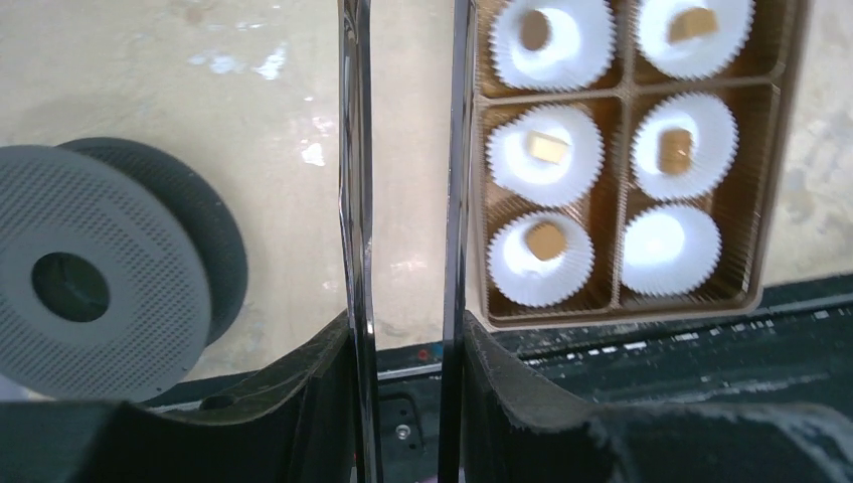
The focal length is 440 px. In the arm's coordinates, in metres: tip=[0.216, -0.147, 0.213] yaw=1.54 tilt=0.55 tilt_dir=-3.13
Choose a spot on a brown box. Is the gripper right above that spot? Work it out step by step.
Brown box: at (756, 83)
Where the gripper would land: (428, 199)
Gap right in the picture ≈ 0.207 m
Gap up in the picture ≈ 0.087 m
Picture right, in the arm's axes = (cos(yaw), sin(yaw)) = (cos(1.54), sin(1.54)) = (0.031, 1.000)
Picture up, in the arm's axes = (-sin(yaw), cos(yaw)) = (-1.000, 0.031)
Move = gap right × picture right + gap up × picture up = 0.207 × (0.031, 1.000) + 0.087 × (-1.000, 0.031) = (-0.081, 0.210) m
Goal = tip + move = (0.216, -0.147) + (-0.081, 0.210) = (0.135, 0.063) m
Length of the move = √((-0.081)² + 0.210²) = 0.225 m
Lined up (within 0.02 m)? 0.225 ≥ 0.02, so no
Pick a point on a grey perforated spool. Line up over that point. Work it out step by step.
Grey perforated spool: at (78, 210)
Where the gripper would land: (428, 199)
Gap right in the picture ≈ -0.231 m
Gap up in the picture ≈ 0.003 m
Picture right, in the arm's axes = (cos(yaw), sin(yaw)) = (cos(1.54), sin(1.54)) = (0.031, 1.000)
Picture up, in the arm's axes = (-sin(yaw), cos(yaw)) = (-1.000, 0.031)
Move = gap right × picture right + gap up × picture up = -0.231 × (0.031, 1.000) + 0.003 × (-1.000, 0.031) = (-0.010, -0.231) m
Goal = tip + move = (0.216, -0.147) + (-0.010, -0.231) = (0.206, -0.378) m
Length of the move = √((-0.010)² + (-0.231)²) = 0.231 m
Lined up already (within 0.02 m)? 0.231 ≥ 0.02, so no
